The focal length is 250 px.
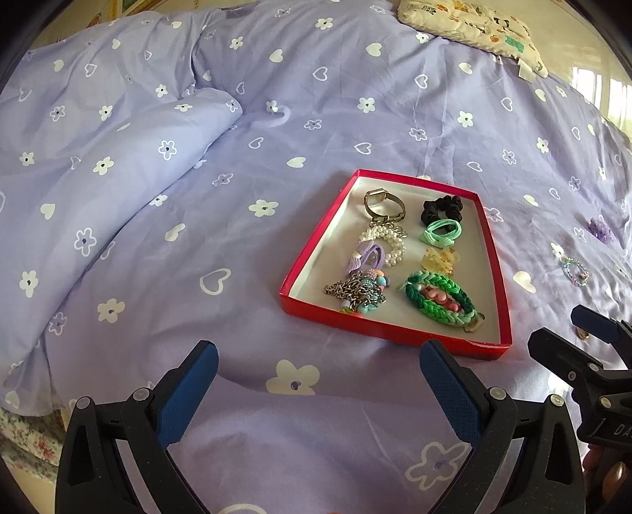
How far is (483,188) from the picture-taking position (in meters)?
0.381

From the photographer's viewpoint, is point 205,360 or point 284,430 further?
point 284,430

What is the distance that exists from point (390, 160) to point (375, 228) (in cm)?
23.3

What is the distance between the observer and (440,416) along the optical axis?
4.94 inches

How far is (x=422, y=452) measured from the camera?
0.109 m

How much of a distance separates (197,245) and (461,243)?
35.3cm

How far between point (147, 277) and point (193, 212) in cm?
14.2

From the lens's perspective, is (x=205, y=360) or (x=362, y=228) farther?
(x=362, y=228)

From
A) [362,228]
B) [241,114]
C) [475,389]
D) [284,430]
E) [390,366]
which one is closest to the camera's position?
[475,389]

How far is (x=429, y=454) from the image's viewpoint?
107 mm

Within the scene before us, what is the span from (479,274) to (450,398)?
0.744 feet

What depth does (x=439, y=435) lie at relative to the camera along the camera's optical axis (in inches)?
4.50

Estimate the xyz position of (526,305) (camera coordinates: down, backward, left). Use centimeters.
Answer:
(5.0, -19.7, -23.6)

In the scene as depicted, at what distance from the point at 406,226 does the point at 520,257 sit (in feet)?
0.587

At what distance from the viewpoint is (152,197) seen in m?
0.399

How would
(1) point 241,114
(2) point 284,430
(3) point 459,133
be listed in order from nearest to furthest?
(2) point 284,430, (3) point 459,133, (1) point 241,114

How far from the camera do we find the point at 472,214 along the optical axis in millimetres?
332

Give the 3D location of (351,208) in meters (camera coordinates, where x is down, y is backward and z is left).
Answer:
(-0.073, -0.360, -0.052)

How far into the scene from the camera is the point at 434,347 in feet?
0.320

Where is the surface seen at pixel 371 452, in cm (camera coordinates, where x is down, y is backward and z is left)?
(12.2, -11.6, -3.5)

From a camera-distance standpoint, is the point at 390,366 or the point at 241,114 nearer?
the point at 390,366

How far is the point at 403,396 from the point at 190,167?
576 mm

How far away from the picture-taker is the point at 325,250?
0.294 m
